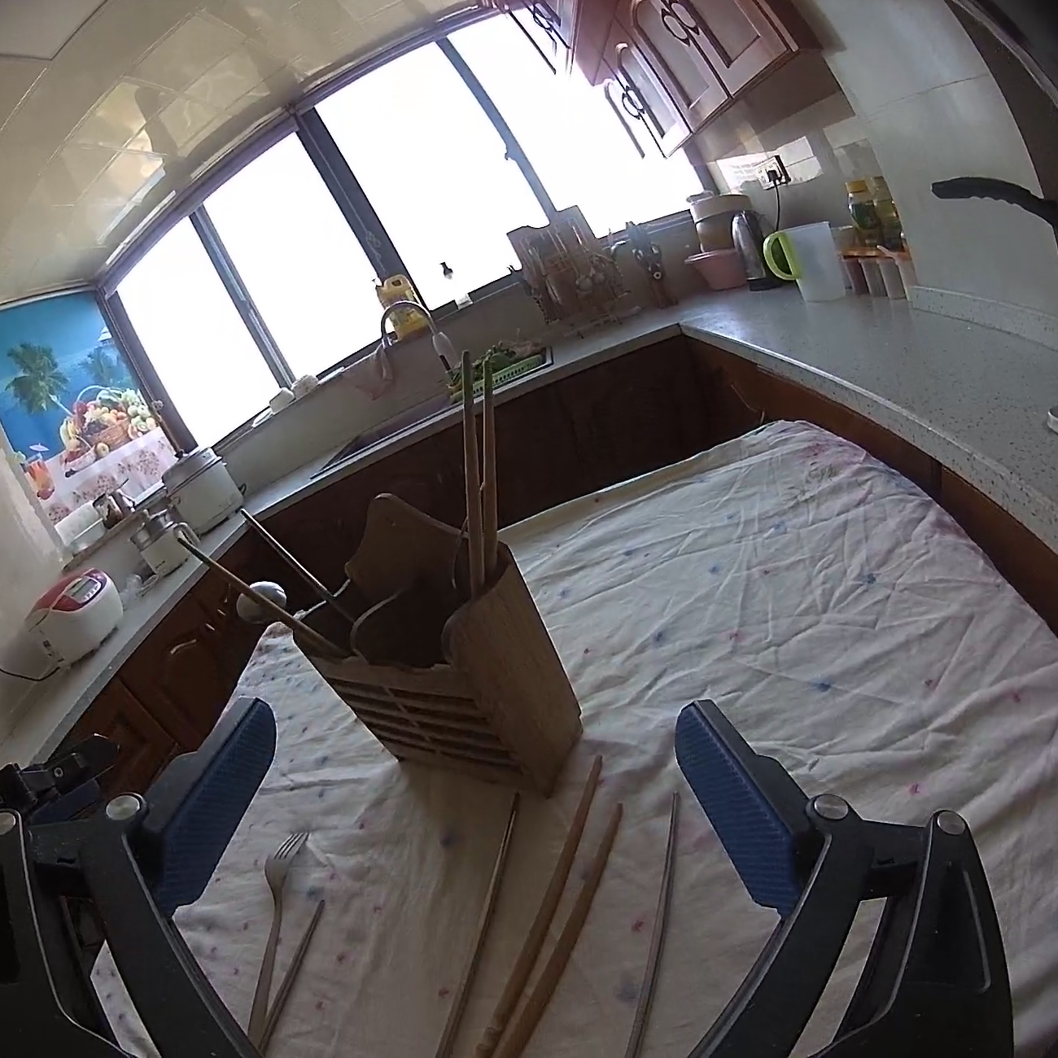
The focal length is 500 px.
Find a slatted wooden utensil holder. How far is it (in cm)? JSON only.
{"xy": [495, 710], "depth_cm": 24.9}
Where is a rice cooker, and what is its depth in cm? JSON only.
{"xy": [79, 611], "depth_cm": 102.8}
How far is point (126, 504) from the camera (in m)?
1.644
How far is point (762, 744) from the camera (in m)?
0.234
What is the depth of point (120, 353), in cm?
189.1
